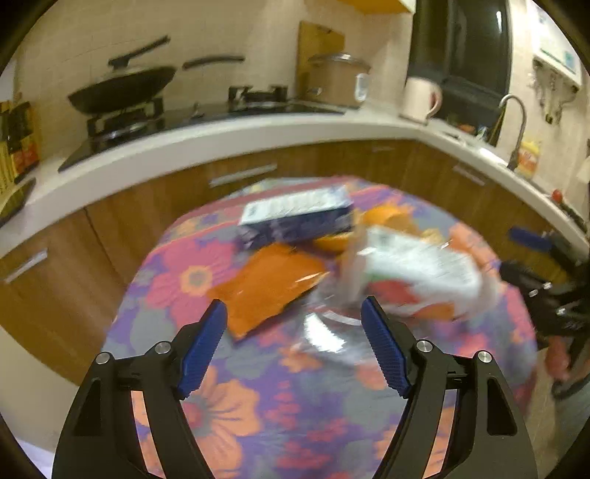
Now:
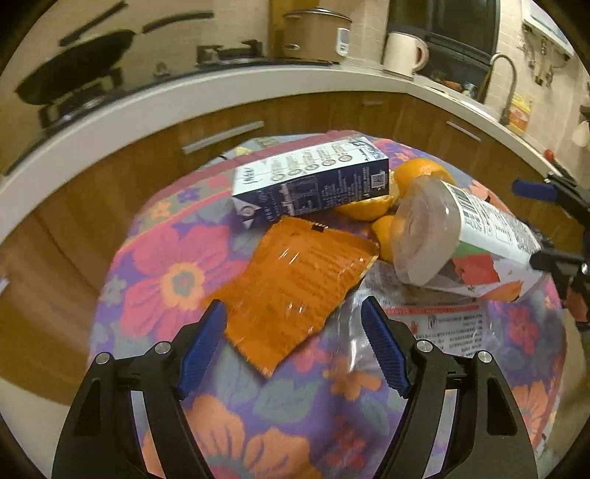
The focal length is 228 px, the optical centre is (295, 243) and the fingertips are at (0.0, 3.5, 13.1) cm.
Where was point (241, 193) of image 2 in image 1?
[245, 223]
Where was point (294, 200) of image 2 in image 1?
[282, 231]
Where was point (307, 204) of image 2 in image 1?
[291, 235]
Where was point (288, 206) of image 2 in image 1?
[277, 235]
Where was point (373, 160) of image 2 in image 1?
[337, 207]
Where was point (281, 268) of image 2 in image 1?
[261, 276]
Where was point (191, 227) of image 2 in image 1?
[208, 242]
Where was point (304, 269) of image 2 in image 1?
[275, 277]
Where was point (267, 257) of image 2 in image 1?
[255, 269]
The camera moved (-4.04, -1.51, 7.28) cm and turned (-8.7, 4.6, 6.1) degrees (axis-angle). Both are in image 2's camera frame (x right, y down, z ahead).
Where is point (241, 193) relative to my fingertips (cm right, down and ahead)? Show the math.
Same point in image 1: (245, 223)
Lens distortion: small
With the camera's turn undone = (245, 223) rotated by (8.7, -4.6, -6.1) degrees = (220, 193)
Disparity in x = 220 - 241 = -21 px
Pixels from centre = 220 - 295 = -75 px
Depth = (focal length × move right - pixels from centre × move ahead) / disparity = (228 × (-4.04) - (-75) × 7.28) / (-21) = (-921.12 - (-546)) / (-21) = -375.12 / (-21) = 17.9 cm
Right of the camera ≈ -4.4 cm
Down from the camera ≈ -4.1 cm
From the fingertips = (right, down, depth) - fingertips = (-4.4, -4.1, 17.9) - (0.0, 3.5, 13.1) = (-4.4, -7.6, 4.8) cm
Between the fingers? no
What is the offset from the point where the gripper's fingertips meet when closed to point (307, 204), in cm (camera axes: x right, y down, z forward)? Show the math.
Same point in image 1: (291, 235)
Lens distortion: small
With the camera's turn undone = (291, 235) rotated by (8.7, -4.6, -6.1) degrees = (270, 201)
Disparity in x = 270 - 307 = -37 px
Pixels from centre = 270 - 295 = -25 px
Depth = (focal length × move right - pixels from centre × move ahead) / disparity = (228 × (-4.04) - (-25) × 7.28) / (-37) = (-921.12 - (-182)) / (-37) = -739.12 / (-37) = 20.0 cm
Right of the camera = (x - centre x) × depth / focal length = (307 - 295) × 20.0 / 228 = 1.1 cm
Down from the camera = (y - centre y) × depth / focal length = (204 - 243) × 20.0 / 228 = -3.4 cm
From the fingertips = (right, down, depth) - fingertips = (1.1, -3.4, 20.0) - (0.0, 3.5, 13.1) = (1.1, -6.9, 6.9) cm
Between the fingers? no
